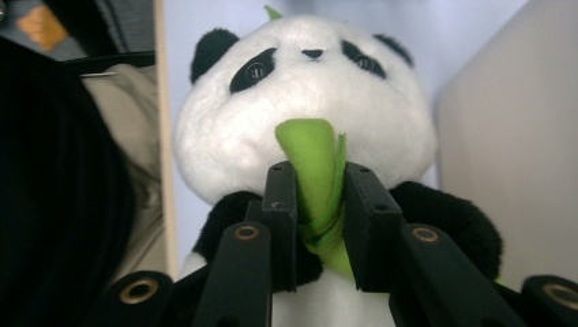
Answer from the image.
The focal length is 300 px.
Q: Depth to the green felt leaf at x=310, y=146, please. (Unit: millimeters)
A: It's 98 millimeters away.
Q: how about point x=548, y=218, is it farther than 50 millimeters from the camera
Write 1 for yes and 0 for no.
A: 1
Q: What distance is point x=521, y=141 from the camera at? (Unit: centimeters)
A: 13.4 centimeters, roughly.
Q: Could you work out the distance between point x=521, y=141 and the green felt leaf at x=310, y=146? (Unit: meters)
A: Estimated: 0.105 meters.
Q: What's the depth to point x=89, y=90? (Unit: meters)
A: Around 0.329 meters.
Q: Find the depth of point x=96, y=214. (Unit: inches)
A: Estimated at 11.5 inches.
